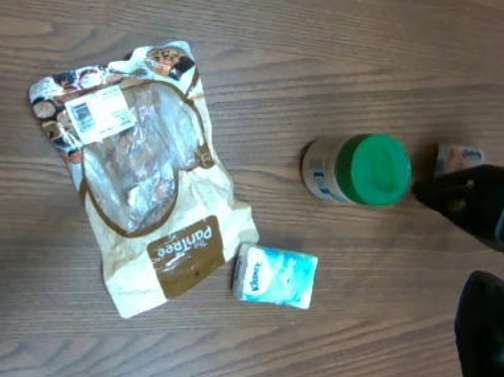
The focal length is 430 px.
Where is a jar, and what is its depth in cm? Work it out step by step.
Position in the image: (356, 167)
Opposite edges: (302, 169), (410, 169)
Span in pixels = 410 - 302 = 108 px
Real span: about 10.0 cm
Depth = focal length * real span / span in pixels = 430 * 10.0 / 108 = 39.8 cm
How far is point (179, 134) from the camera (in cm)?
39.4
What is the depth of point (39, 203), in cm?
37.9
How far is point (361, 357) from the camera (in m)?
0.47
